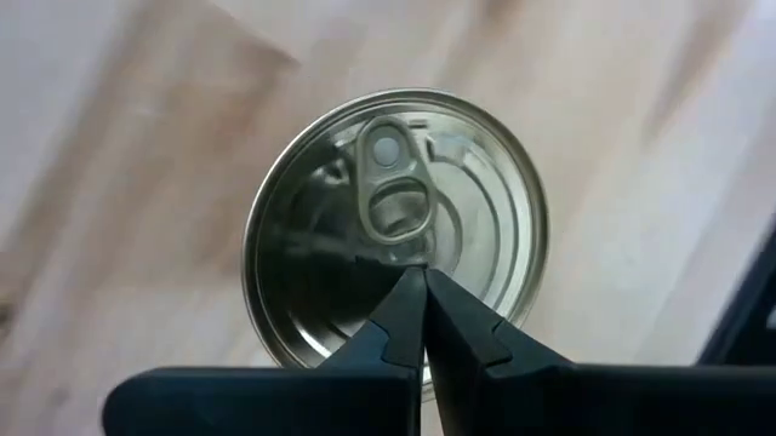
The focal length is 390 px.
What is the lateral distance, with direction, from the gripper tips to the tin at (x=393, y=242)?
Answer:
left: 9 mm
